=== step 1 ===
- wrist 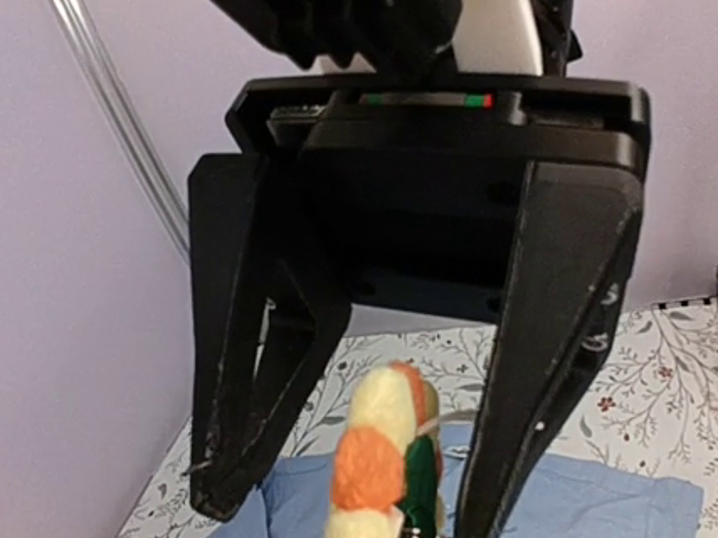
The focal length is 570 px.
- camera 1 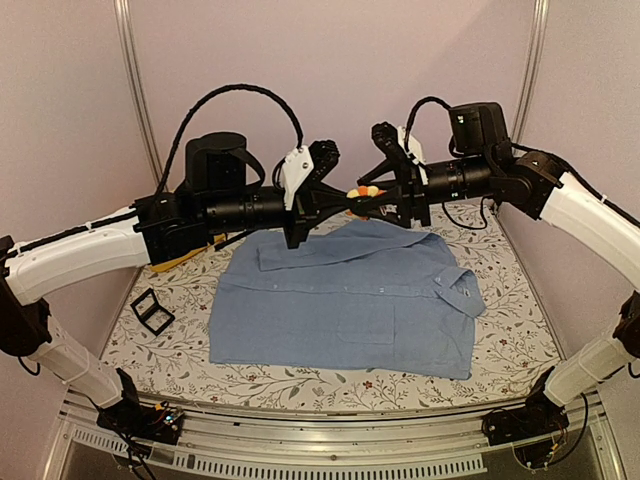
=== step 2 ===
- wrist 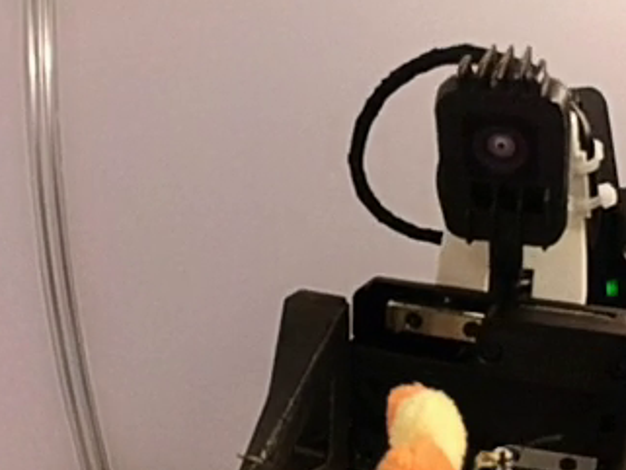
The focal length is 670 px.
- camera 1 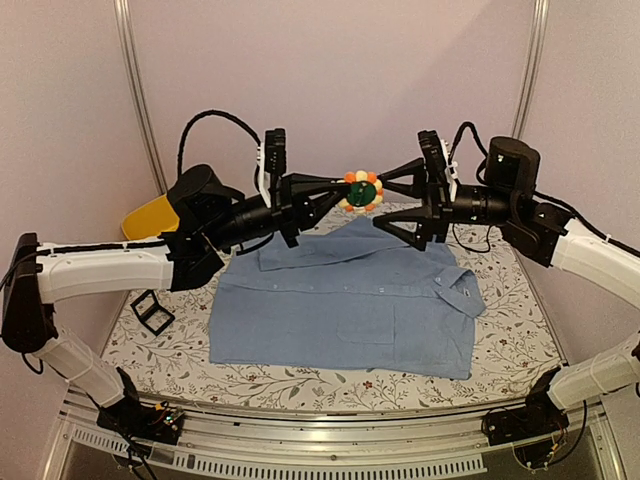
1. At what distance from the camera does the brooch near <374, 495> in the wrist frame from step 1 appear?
about 3.3 in
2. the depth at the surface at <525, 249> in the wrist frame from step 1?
about 3.9 in
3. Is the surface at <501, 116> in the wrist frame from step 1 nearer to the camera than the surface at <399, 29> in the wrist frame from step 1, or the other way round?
the surface at <399, 29> in the wrist frame from step 1
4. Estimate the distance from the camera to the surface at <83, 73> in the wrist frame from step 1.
about 28.1 in
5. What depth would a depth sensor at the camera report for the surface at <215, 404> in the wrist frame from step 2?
about 31.4 in
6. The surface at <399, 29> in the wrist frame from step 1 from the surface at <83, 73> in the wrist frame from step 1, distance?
about 30.5 in
